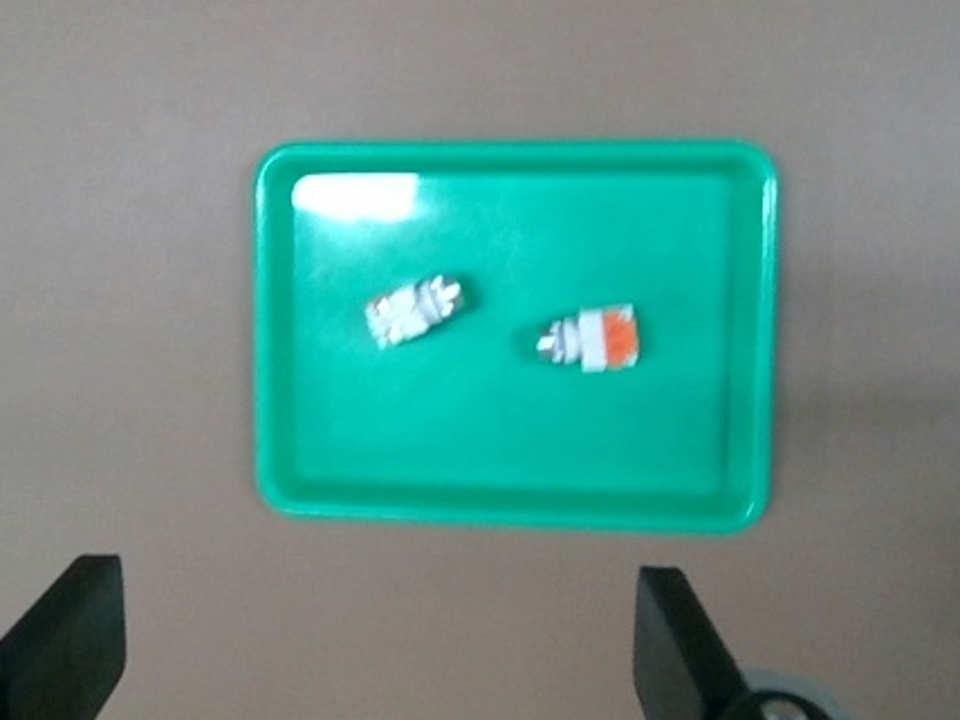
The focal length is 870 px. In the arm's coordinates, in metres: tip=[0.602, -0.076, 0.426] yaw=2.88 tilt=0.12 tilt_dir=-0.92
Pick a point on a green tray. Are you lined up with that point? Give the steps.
Green tray: pixel (519, 501)
Going straight down, the gripper lands at: (484, 370)
Gap right in the image ~ 0.023 m
Gap up in the image ~ -0.088 m
Image right, in the arm's axes = (cos(yaw), sin(yaw)) = (cos(2.88), sin(2.88)) = (-0.966, 0.259)
Image up, in the arm's axes = (-sin(yaw), cos(yaw)) = (-0.259, -0.966)
Move = gap right * image right + gap up * image up = 0.023 * (-0.966, 0.259) + (-0.088) * (-0.259, -0.966) = (0.001, 0.091) m
Goal = tip + move = (0.602, -0.076) + (0.001, 0.091) = (0.603, 0.015) m
Distance to move = sqrt(0.001**2 + 0.091**2) = 0.091 m
Lined up (within 0.02 m)? 0.091 >= 0.02, so no
